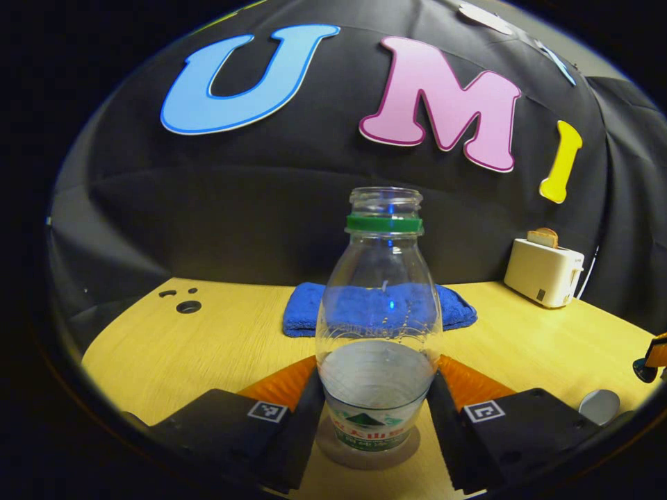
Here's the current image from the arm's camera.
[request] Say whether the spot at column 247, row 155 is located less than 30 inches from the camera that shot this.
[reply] yes
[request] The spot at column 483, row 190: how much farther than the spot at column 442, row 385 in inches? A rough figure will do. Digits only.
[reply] 12
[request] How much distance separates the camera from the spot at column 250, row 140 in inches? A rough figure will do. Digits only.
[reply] 13
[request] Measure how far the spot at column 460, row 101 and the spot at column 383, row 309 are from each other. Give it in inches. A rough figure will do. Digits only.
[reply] 18
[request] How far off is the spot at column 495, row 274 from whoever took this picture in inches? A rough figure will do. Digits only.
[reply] 20
